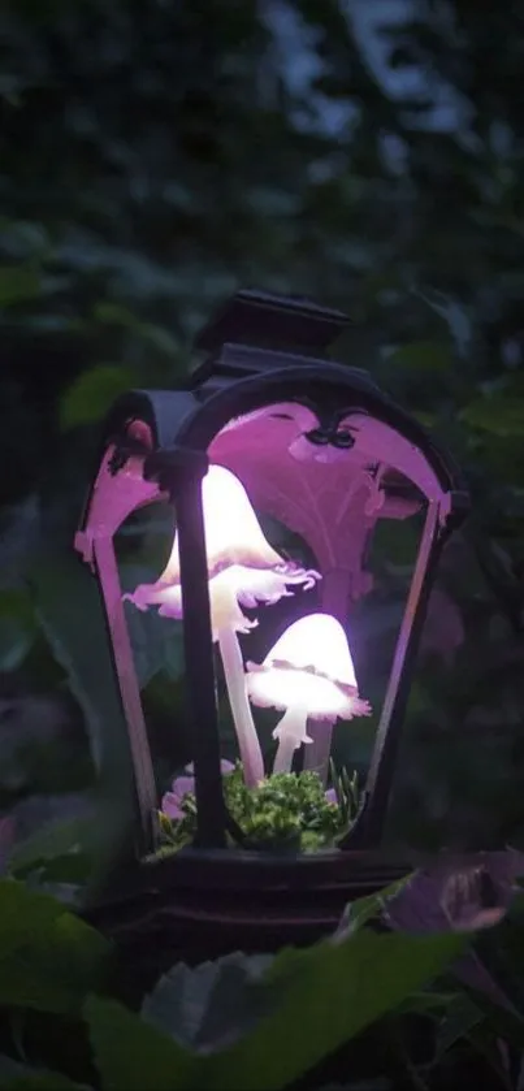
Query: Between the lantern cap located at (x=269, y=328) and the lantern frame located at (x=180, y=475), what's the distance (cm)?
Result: 8.9 cm
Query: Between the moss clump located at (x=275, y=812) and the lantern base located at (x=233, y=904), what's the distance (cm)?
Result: 4.5 cm
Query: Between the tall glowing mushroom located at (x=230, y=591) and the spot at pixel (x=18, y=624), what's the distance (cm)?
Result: 17.5 cm
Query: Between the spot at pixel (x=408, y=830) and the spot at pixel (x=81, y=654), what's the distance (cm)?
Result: 18.6 cm
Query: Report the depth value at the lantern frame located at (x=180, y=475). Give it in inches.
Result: 23.7 in
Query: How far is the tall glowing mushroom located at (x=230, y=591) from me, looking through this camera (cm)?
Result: 65.3 cm
